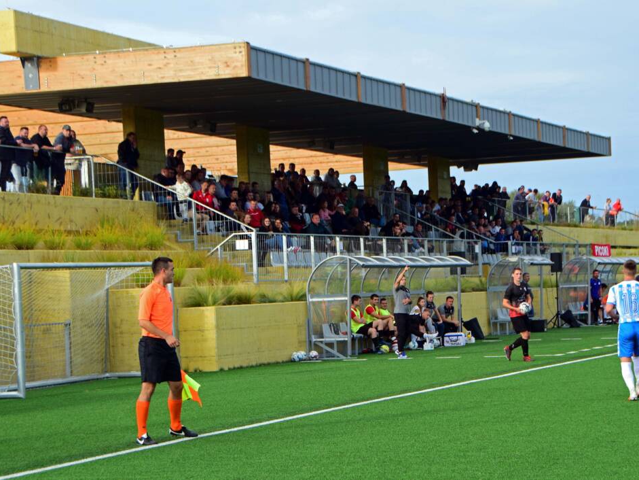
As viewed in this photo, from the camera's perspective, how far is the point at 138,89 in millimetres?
27304

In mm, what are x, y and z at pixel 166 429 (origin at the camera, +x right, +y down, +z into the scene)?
(-1764, 2183, 11999)

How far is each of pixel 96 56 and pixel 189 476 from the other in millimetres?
19507

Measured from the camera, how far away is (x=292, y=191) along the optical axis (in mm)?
31465

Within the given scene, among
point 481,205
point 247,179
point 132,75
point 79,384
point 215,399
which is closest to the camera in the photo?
point 215,399

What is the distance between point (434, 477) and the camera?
8333 mm

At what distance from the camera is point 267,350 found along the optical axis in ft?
71.6

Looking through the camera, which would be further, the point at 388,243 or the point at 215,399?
the point at 388,243

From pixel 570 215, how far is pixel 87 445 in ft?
130

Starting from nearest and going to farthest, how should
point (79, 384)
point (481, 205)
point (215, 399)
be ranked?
point (215, 399) < point (79, 384) < point (481, 205)

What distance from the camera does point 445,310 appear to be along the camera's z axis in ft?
89.7

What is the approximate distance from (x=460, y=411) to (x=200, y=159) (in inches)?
1434

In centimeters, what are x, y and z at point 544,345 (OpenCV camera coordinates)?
(527, 246, 2443)

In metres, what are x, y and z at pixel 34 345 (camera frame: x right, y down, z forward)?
(-5.15, 1.91, 18.74)

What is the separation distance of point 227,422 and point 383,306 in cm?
1298

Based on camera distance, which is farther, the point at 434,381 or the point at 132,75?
the point at 132,75

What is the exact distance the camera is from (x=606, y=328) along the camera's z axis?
31984mm

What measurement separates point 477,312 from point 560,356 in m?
9.83

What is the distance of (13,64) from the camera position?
90.8ft

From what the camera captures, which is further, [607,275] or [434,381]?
[607,275]

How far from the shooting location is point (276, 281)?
24.3 m

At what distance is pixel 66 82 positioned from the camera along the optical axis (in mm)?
27091

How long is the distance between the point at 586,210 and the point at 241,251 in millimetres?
29180
